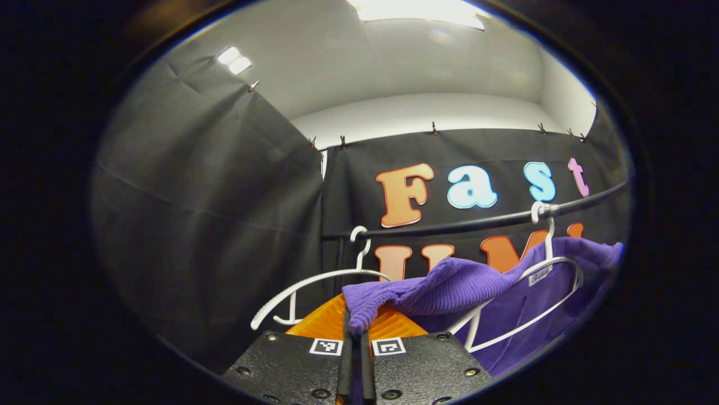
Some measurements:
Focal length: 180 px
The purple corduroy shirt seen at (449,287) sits 10.5 cm from the camera.
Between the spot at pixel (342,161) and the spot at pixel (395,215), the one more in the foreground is the spot at pixel (395,215).
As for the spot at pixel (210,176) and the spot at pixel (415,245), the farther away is the spot at pixel (415,245).
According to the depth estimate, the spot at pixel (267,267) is 53.4 cm from the camera.
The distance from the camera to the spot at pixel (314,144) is 105.1 cm.
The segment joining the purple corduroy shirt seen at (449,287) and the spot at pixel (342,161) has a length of 102.1 cm.
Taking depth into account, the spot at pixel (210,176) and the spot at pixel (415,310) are 59.7 cm apart.
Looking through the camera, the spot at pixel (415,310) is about 10.3 cm away.
